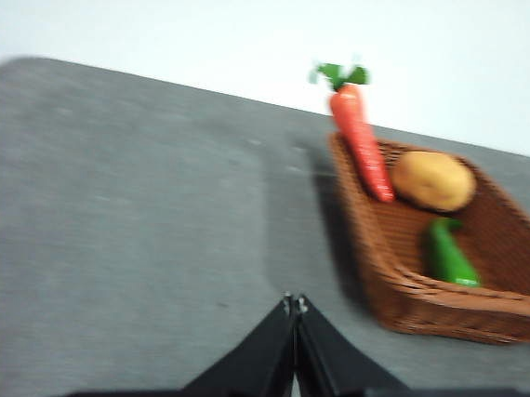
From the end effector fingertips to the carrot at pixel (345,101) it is 37 cm.
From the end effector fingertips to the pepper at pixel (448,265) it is 25 cm.
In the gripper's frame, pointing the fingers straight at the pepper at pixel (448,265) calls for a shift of 13 cm right and 8 cm down.
